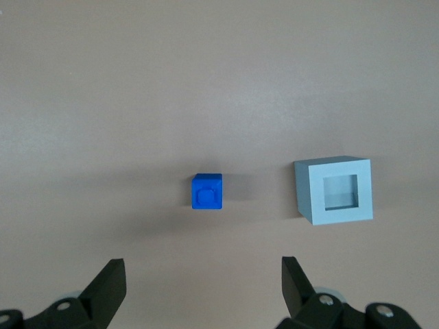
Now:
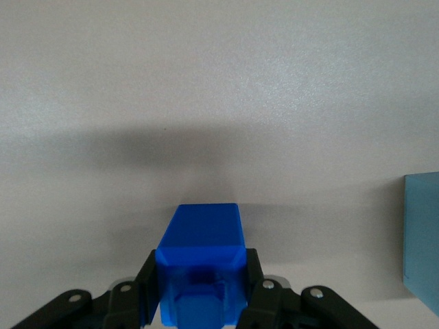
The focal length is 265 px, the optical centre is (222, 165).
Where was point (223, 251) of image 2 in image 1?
[214, 181]
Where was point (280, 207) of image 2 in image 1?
[240, 175]
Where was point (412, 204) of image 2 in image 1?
[295, 173]
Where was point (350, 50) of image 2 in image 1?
[266, 110]
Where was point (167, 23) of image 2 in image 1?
[193, 99]
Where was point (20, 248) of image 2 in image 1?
[125, 193]
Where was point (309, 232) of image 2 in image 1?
[252, 186]
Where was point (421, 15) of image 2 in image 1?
[293, 97]
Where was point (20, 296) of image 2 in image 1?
[122, 216]
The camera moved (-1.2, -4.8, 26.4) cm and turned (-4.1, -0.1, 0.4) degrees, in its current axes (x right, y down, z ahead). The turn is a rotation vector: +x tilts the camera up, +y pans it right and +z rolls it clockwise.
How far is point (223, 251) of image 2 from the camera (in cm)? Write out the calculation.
Match in image 1: (214, 181)
Lens distortion: small
Without the rotation = (214, 181) rotated by (4.1, 0.1, -0.4) degrees = (215, 162)
Disparity in y = 162 - 251 = -89 px
Pixels from centre = 162 - 165 = -3 px
Depth = (focal length * move down - pixels from centre * move ahead) / disparity = (265 * (-4.8) - (-3) * 26.4) / (-89) = (-1272 - (-79.2)) / (-89) = -1192.8 / (-89) = 13.4 cm
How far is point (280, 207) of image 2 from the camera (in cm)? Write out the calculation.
Match in image 1: (240, 175)
Lens distortion: small
Without the rotation = (240, 175) rotated by (4.1, 0.1, -0.4) degrees = (240, 156)
Disparity in y = 156 - 207 = -51 px
Pixels from centre = 156 - 165 = -9 px
Depth = (focal length * move down - pixels from centre * move ahead) / disparity = (265 * (-4.8) - (-9) * 26.4) / (-51) = (-1272 - (-237.6)) / (-51) = -1034.4 / (-51) = 20.3 cm
